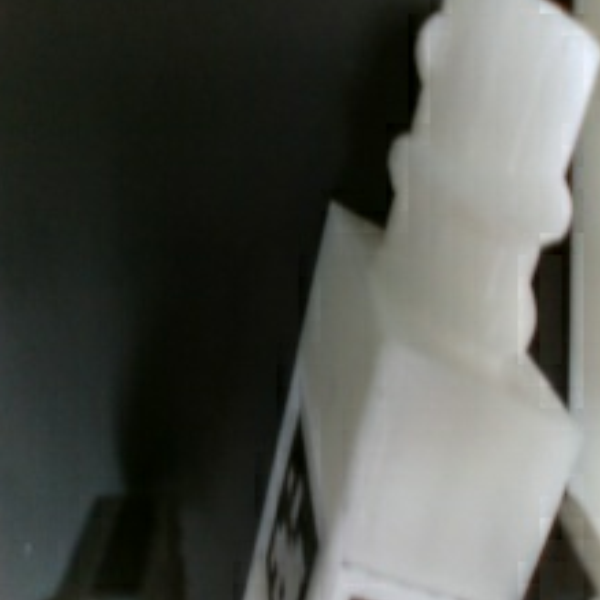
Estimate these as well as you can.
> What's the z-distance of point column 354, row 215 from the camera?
0.076 m
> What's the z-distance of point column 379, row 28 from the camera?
0.070 m
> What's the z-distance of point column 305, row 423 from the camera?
0.073 m
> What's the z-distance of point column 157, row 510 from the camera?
0.071 m
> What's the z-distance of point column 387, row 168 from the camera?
0.076 m
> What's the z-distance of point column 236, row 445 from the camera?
0.085 m
